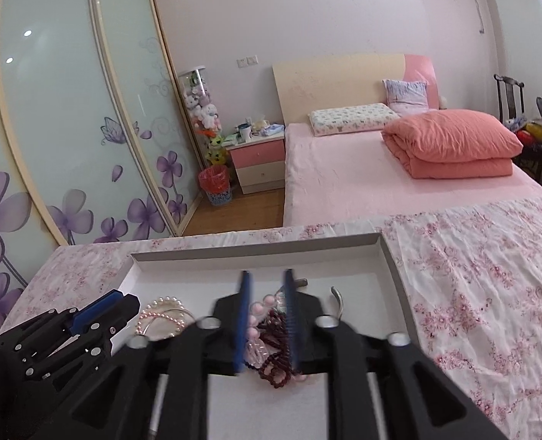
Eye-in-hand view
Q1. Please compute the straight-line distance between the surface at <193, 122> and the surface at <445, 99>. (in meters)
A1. 2.387 m.

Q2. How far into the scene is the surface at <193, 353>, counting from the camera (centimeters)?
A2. 6.0 cm.

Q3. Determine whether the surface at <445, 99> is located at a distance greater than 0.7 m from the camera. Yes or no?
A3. Yes.

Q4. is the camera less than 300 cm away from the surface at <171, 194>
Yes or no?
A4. Yes.

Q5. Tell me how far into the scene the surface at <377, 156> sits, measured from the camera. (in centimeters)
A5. 114.6 cm.

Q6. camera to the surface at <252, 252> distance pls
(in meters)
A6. 0.263 m.

